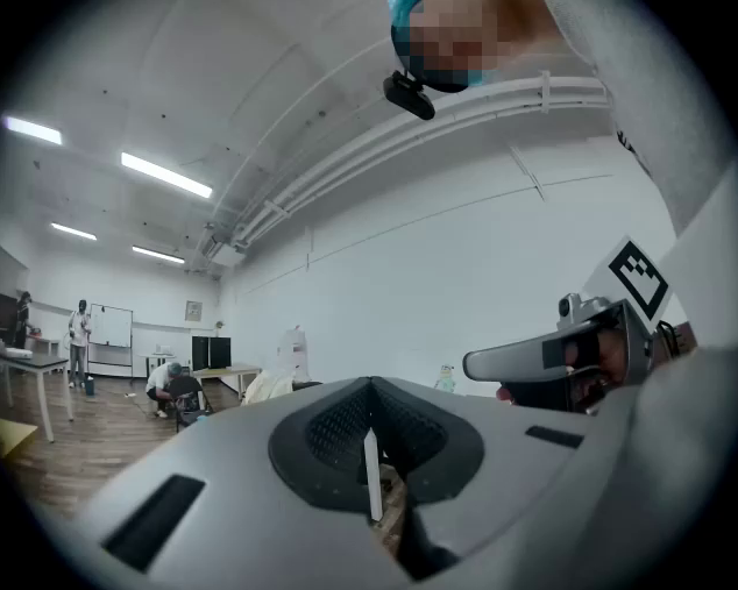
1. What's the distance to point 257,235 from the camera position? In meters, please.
2.35m
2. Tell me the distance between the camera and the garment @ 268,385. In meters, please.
0.62m
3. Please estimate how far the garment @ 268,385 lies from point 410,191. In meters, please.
1.90m
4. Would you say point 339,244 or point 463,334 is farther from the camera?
point 339,244
